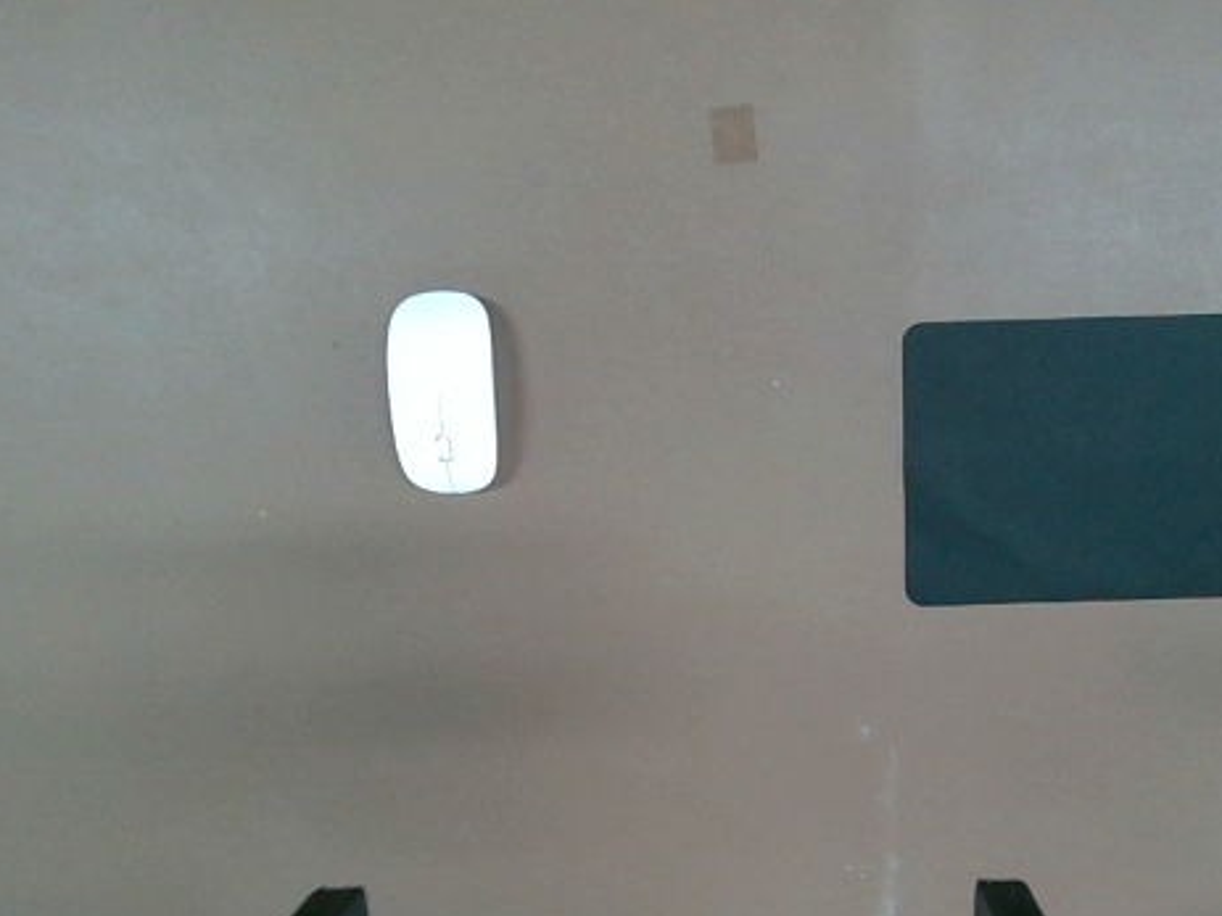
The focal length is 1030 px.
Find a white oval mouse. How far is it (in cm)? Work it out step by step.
Position in the image: (444, 394)
Endpoints: (442, 291), (442, 494)
Span in pixels = 494 - 291 = 203 px
Actual span ~ 11.5 cm
Depth = focal length * actual span / span in pixels = 1030 * 11.5 / 203 = 58.3 cm
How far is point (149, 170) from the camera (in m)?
0.562
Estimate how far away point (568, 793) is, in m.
0.625
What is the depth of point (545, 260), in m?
0.568
